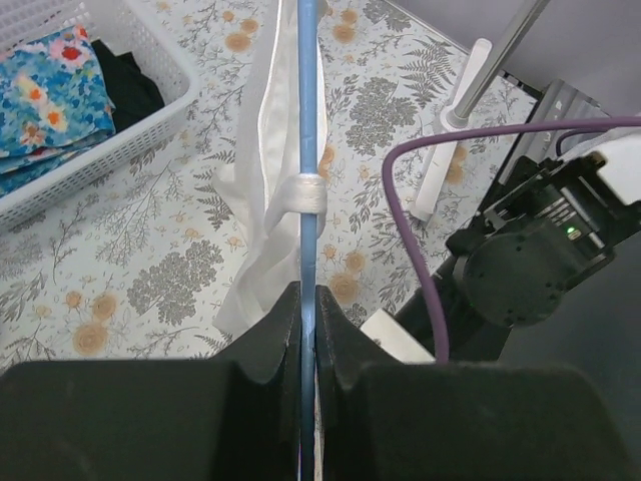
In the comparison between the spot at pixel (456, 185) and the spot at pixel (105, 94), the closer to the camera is the spot at pixel (105, 94).
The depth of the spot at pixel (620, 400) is 55.2 cm.
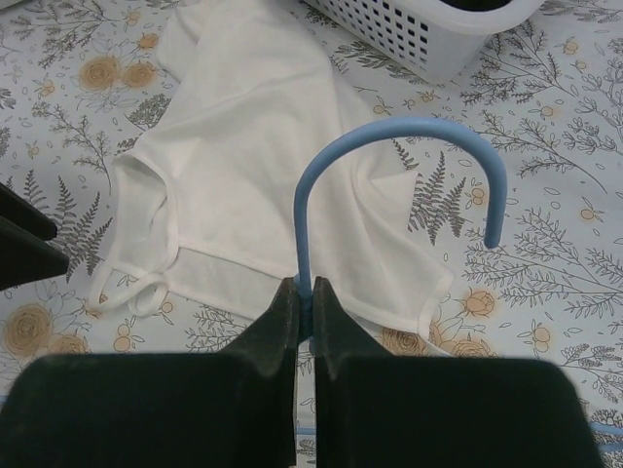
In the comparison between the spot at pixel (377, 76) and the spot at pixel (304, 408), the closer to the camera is the spot at pixel (304, 408).
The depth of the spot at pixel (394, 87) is 32.6 cm.
